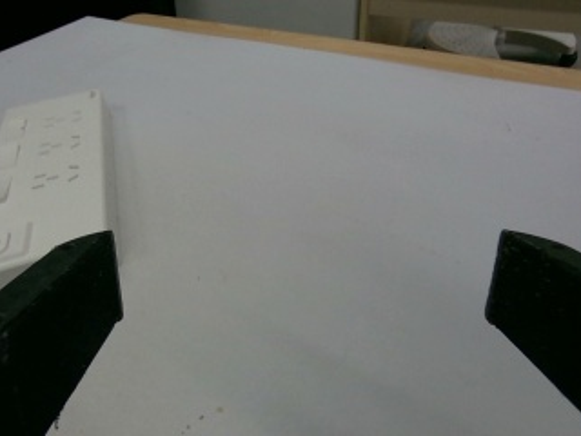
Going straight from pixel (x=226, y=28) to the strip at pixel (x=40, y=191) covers 43.9 cm.
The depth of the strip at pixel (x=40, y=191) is 24.8 cm.
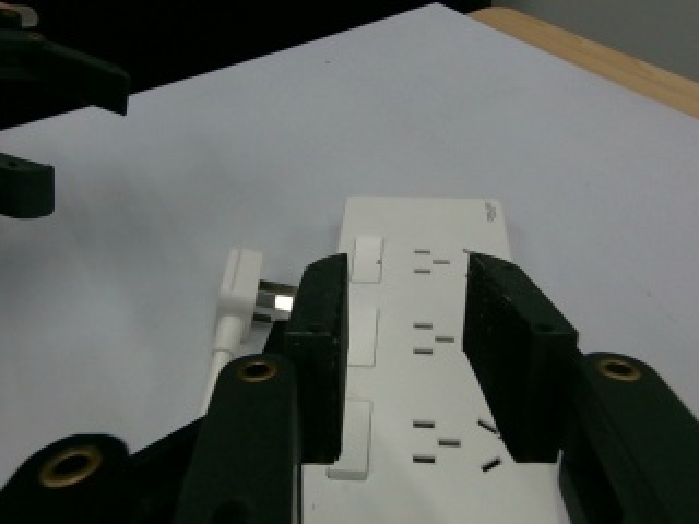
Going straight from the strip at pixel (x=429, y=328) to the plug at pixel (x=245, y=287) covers 8.2 cm.
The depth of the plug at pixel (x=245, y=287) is 21.2 cm.
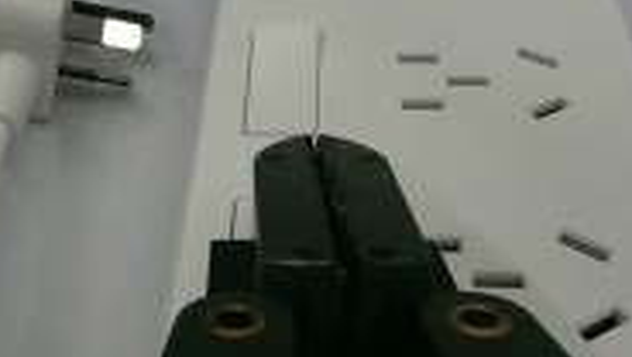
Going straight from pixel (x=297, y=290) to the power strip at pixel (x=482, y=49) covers 9.3 cm.
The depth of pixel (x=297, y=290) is 7.3 cm.
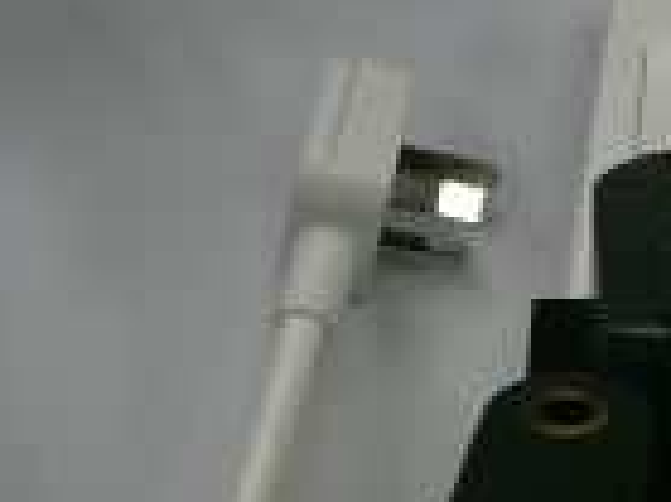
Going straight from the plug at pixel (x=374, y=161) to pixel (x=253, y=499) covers 5.8 cm.
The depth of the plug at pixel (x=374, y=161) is 18.2 cm.
